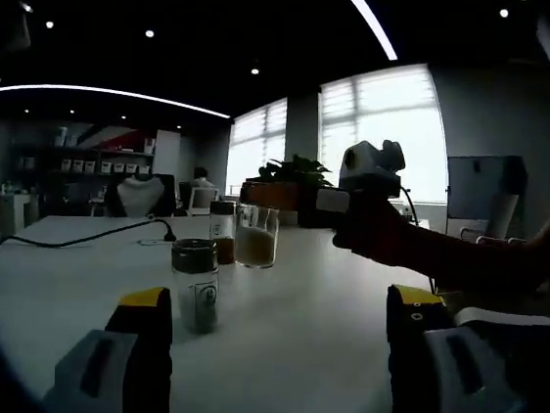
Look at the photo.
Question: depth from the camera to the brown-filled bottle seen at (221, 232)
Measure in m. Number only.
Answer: 0.38

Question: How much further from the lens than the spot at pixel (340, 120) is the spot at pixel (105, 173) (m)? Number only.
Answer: 0.82

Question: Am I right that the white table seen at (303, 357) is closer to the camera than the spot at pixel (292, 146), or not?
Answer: Yes.

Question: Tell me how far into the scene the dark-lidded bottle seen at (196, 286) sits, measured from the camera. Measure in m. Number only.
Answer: 0.16

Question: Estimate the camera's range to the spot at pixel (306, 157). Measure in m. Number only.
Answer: 2.89

